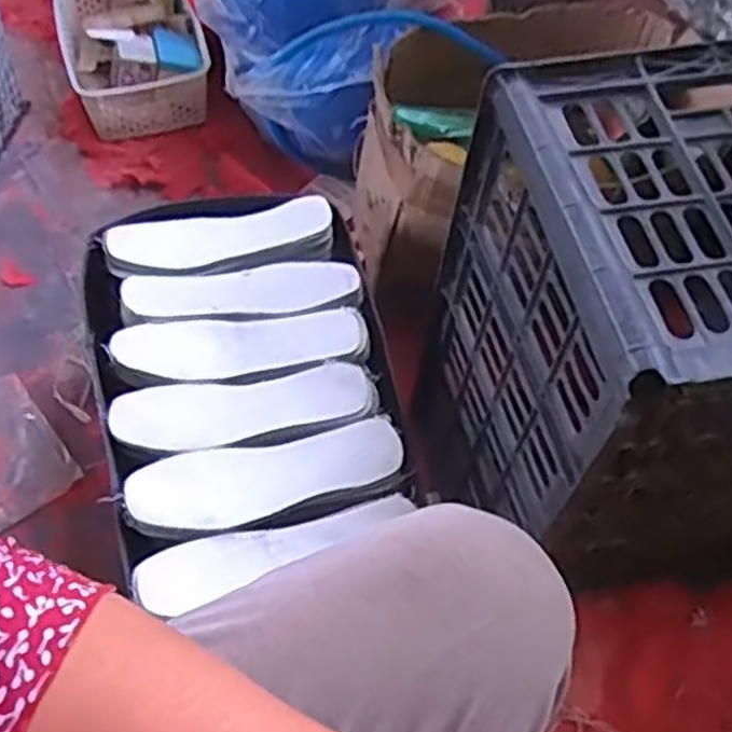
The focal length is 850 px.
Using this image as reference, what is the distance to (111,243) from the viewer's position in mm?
867

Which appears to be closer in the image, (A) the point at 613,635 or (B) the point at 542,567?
(B) the point at 542,567

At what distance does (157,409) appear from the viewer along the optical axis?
0.770 metres

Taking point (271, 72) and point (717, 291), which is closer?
point (717, 291)

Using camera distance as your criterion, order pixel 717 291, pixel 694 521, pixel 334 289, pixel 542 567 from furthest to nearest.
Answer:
pixel 334 289, pixel 694 521, pixel 717 291, pixel 542 567

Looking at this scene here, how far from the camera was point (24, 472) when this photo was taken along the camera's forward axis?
92.9 cm

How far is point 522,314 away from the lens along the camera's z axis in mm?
652

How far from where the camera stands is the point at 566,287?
557 millimetres

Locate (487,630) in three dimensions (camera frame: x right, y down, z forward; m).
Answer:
(0.059, 0.129, 0.410)

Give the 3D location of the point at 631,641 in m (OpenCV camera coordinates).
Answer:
(0.268, 0.282, 0.865)

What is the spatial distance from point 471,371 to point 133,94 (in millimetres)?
705

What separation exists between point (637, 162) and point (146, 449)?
17.82 inches

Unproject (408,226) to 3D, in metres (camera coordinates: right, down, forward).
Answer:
(0.044, -0.147, 0.932)

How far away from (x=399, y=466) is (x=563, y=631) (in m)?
0.301

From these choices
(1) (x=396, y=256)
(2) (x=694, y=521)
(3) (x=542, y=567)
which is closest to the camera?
(3) (x=542, y=567)

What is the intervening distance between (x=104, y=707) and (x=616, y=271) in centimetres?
37.7

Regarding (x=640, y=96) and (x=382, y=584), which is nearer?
(x=382, y=584)

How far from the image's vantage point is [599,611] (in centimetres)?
87.9

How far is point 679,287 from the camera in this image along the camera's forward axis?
536 mm

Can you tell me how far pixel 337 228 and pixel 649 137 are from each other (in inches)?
14.96

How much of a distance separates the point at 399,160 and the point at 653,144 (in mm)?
339

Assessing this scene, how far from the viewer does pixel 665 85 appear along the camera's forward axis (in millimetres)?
628

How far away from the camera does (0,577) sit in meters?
0.315
